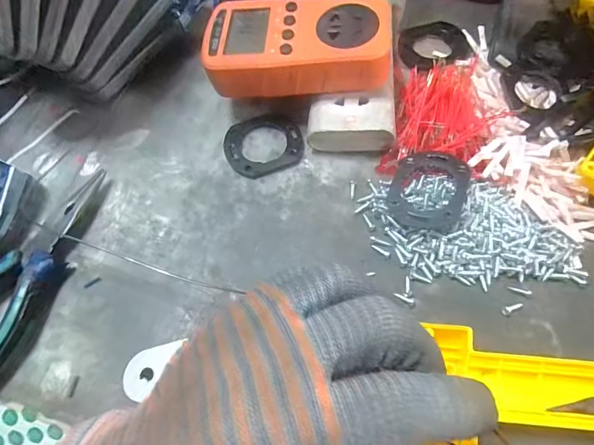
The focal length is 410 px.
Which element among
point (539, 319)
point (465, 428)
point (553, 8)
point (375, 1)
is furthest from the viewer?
point (553, 8)

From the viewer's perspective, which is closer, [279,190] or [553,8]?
[279,190]

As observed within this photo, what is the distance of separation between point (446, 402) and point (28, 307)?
0.817ft

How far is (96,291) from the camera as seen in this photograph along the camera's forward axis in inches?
10.74

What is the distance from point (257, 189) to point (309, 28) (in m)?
0.12

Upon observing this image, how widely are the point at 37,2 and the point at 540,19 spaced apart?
1.224 feet

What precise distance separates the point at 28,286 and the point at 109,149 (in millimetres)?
117

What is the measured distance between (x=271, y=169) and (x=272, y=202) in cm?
2.8

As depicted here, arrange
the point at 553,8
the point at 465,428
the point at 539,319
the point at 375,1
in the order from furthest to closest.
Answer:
the point at 553,8
the point at 375,1
the point at 539,319
the point at 465,428

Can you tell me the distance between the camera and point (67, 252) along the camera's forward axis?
28.3cm

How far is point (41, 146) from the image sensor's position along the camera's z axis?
1.042ft

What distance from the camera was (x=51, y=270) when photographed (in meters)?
0.27

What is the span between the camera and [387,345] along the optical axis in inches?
5.08

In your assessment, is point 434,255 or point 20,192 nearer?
point 434,255

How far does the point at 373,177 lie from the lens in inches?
11.56

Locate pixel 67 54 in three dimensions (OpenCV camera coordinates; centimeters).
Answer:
(-16.2, -11.9, 29.9)

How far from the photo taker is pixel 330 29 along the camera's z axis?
10.76 inches

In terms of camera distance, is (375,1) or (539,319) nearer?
(539,319)

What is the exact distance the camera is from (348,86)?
0.922 ft

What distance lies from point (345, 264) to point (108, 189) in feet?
0.59

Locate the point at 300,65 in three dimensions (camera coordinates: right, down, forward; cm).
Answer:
(0.3, -10.5, 27.1)

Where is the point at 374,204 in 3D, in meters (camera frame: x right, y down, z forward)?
(0.055, -0.012, 0.282)

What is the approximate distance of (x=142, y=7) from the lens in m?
0.31
